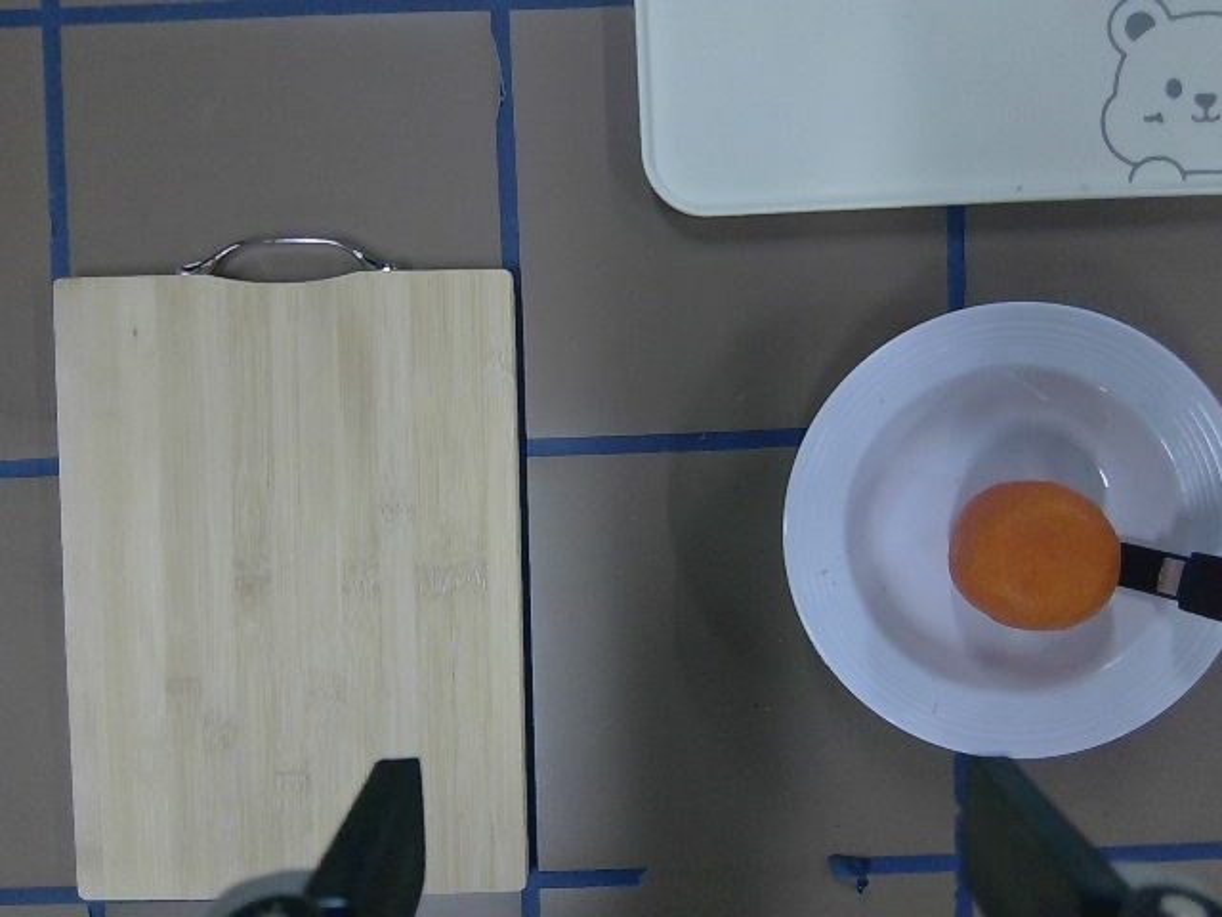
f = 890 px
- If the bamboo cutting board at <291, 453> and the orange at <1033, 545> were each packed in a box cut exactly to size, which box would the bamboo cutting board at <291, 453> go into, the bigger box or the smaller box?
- the bigger box
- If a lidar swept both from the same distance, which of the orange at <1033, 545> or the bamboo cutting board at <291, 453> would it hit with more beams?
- the bamboo cutting board
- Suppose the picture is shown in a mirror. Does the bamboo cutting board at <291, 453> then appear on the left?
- no
